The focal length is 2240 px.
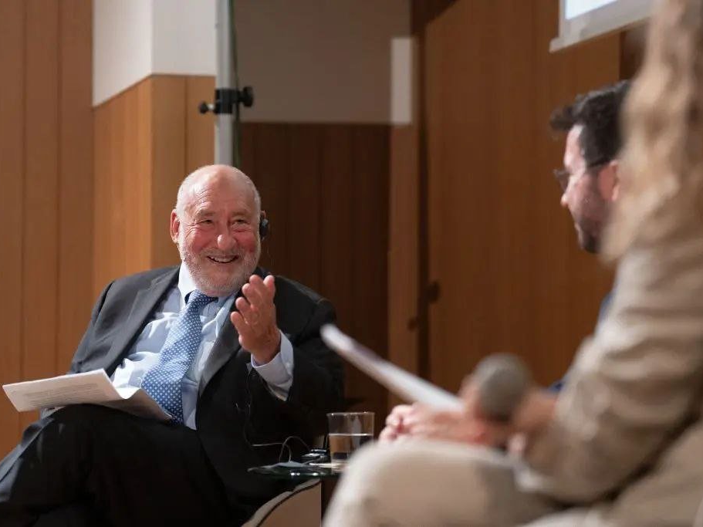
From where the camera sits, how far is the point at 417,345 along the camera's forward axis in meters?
8.93

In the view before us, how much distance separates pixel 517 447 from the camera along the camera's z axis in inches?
99.5

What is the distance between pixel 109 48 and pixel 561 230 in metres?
2.83

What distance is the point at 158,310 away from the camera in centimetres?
631

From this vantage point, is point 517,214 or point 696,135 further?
point 517,214

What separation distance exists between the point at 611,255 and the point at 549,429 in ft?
0.69

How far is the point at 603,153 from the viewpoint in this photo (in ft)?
13.1

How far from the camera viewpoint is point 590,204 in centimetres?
402

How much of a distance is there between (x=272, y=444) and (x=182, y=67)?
9.65 ft

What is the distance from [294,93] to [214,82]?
2.30 ft

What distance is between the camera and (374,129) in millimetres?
9101

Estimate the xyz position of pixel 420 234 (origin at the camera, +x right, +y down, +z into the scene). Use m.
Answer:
(0.28, -0.12, 9.00)

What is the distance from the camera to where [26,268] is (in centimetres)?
937

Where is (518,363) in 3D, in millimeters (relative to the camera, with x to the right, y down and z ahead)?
(182, 108, 2435)

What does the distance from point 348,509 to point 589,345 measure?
1.47 ft

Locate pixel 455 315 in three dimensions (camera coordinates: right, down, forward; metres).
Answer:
(0.39, 0.20, 8.46)

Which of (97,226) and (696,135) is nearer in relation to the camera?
(696,135)

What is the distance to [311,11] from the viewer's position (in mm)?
8891

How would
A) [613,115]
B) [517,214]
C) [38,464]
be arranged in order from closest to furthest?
[613,115], [38,464], [517,214]

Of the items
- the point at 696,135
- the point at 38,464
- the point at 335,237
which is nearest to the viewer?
the point at 696,135

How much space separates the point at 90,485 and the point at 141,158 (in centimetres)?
330

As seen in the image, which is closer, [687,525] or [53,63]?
[687,525]

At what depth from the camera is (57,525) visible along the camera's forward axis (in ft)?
16.6
